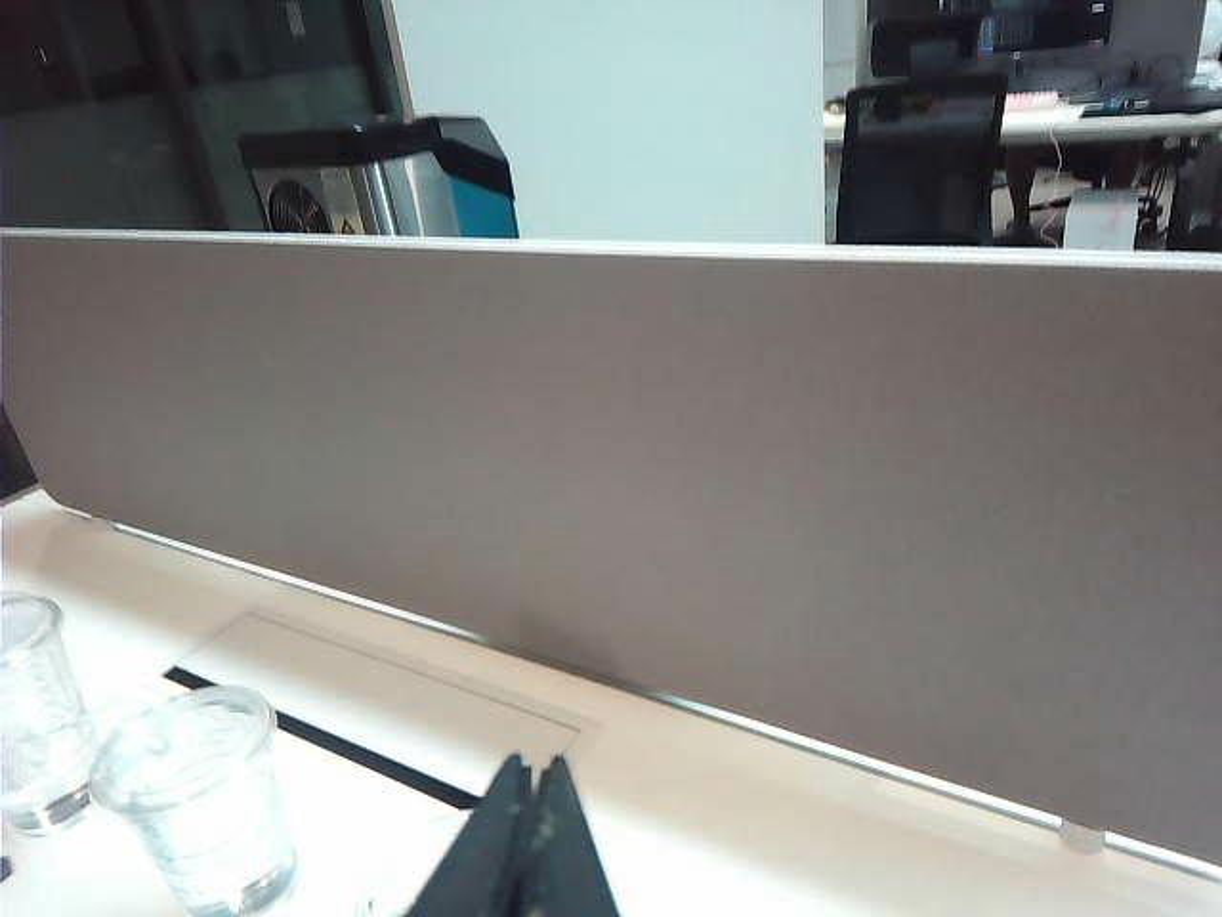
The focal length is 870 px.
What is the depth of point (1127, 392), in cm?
37.8
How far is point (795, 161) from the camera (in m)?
2.10
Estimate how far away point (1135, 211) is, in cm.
293.6
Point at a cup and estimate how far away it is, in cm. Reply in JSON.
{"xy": [48, 744], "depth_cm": 58.2}
